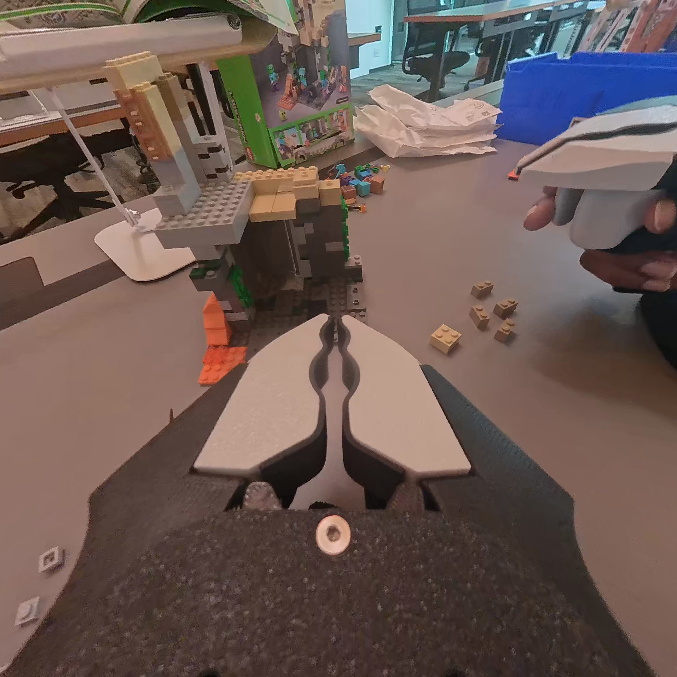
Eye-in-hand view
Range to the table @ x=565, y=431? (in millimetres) Roughly 173 millimetres.
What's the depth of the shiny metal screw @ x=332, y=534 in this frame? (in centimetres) Roughly 5.2 centimetres.
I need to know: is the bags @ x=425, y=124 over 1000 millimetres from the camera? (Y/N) N.
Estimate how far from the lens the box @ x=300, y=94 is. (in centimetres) Roughly 44.2 centimetres.
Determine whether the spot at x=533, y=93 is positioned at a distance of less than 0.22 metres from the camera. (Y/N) N.
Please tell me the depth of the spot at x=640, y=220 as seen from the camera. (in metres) Roughly 0.153 metres.
